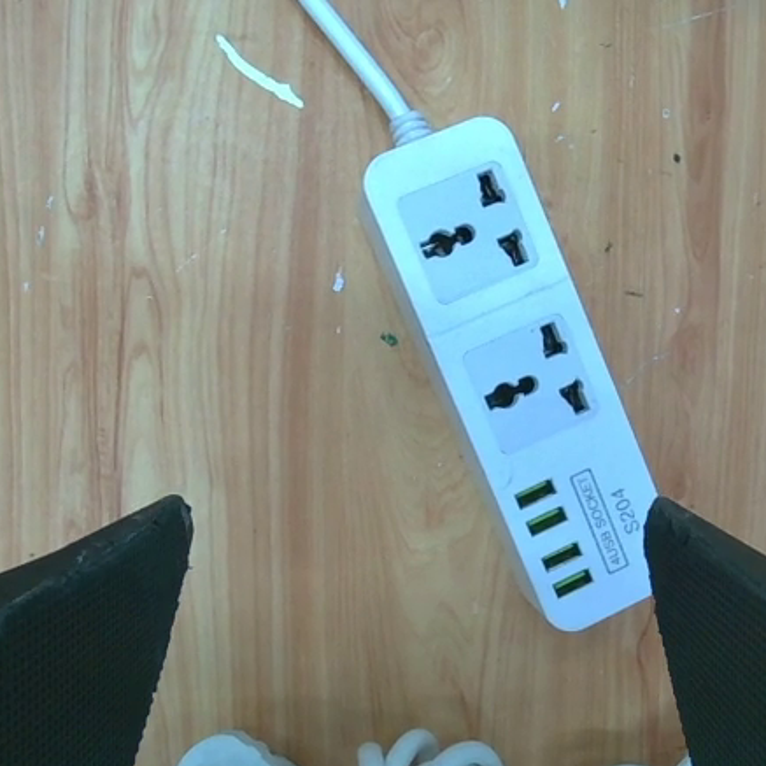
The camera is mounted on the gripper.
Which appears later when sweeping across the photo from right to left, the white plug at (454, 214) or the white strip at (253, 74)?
the white strip

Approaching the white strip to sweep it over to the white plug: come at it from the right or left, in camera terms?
left

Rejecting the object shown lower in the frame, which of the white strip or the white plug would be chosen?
the white strip

